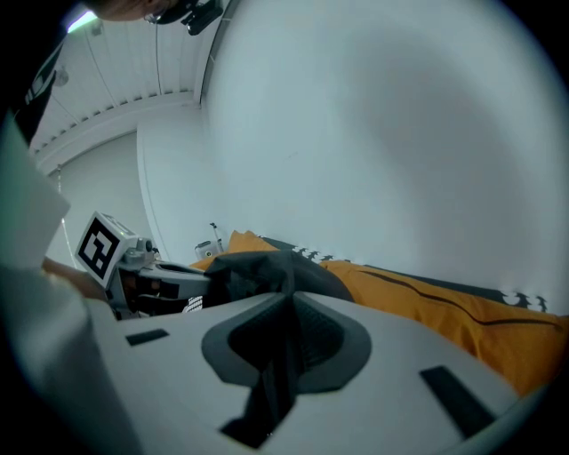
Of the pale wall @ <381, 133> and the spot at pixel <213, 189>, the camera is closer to the pale wall @ <381, 133>.
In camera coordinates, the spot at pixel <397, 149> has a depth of 20.4 centimeters.
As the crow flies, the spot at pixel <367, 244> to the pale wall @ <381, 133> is 27.1 centimeters.
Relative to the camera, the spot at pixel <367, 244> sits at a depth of 32.8 centimeters.
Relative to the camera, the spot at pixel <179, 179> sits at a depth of 145.3 centimeters.
